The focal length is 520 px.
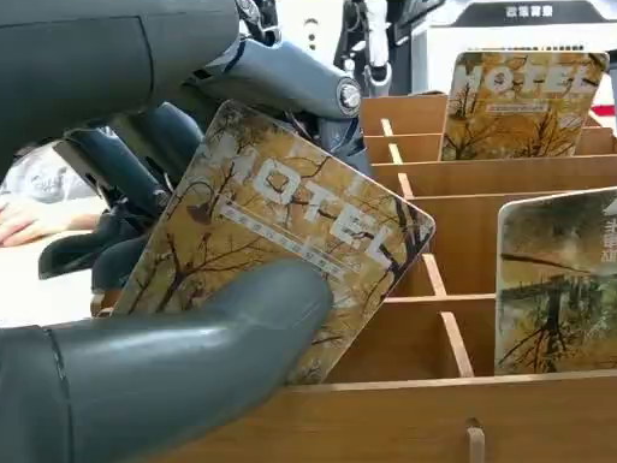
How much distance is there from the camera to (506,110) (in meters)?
0.211

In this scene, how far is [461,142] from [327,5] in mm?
1655

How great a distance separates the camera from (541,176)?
21.6 centimetres

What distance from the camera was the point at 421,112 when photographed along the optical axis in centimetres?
26.5

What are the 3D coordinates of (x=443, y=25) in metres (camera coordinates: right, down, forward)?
(1.195, -1.825, 4.479)

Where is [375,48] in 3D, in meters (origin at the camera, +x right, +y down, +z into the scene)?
(0.242, -0.658, 1.828)

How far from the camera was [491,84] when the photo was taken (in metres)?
0.203

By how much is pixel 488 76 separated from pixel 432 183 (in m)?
0.049

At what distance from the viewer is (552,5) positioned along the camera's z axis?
4.415m

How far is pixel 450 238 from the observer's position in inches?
8.07

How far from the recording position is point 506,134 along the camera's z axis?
21.9 cm

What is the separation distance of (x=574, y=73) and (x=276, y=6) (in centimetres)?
166.5

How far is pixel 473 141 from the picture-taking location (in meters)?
0.221

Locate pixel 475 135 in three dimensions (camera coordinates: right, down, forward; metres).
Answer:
(0.072, -0.041, 0.219)

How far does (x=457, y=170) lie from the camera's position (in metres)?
0.219
